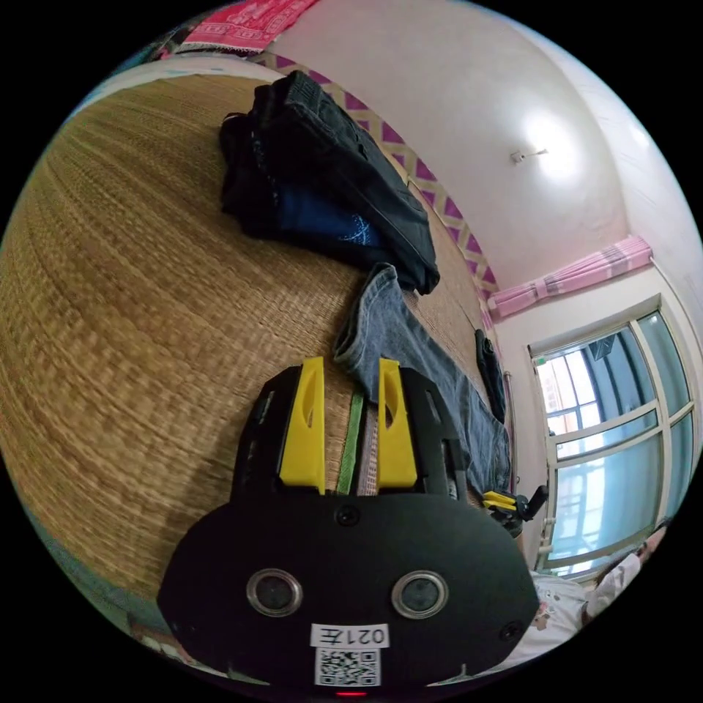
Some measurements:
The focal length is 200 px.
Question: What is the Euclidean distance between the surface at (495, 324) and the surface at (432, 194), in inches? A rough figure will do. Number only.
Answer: 52

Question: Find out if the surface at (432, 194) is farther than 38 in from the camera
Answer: yes

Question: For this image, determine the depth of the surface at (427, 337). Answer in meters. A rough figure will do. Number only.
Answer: 0.36

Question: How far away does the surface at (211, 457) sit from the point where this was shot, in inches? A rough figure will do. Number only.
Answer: 4

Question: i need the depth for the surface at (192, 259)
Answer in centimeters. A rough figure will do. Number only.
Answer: 11

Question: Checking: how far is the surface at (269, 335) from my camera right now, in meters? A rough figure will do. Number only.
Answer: 0.15

